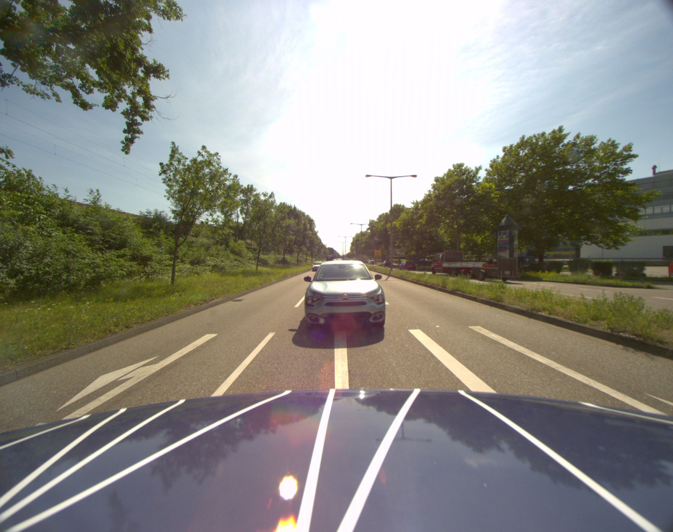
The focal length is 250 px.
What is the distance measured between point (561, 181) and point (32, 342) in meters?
36.2

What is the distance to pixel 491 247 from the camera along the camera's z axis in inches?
1370

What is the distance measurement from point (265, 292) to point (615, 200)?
34336 mm

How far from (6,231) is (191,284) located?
666cm

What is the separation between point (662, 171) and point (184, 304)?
134m

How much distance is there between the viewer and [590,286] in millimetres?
15734

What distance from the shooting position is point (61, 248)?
11156 mm

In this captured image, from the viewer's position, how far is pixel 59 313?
691cm

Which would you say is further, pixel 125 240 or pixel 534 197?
pixel 534 197

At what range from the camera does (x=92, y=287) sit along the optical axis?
10900mm

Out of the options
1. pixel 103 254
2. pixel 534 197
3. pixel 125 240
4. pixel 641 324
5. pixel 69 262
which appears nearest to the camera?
pixel 641 324

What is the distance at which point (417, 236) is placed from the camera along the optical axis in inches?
1664

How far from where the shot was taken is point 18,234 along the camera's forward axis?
31.0 feet

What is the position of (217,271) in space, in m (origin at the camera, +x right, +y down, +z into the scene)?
(-10.47, 0.47, 21.92)

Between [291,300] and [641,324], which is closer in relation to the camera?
[641,324]

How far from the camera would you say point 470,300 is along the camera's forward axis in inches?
344

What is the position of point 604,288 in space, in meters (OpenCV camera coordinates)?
(15.87, 1.32, 15.03)

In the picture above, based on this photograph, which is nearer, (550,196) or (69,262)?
(69,262)

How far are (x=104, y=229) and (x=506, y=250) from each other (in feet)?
96.6

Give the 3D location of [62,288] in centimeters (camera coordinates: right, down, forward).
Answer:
(-1085, 90, 976)

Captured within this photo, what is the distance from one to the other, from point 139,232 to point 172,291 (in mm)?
7935

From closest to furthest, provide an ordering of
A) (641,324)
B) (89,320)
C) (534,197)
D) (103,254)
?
1. (641,324)
2. (89,320)
3. (103,254)
4. (534,197)

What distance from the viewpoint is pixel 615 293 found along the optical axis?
12352mm
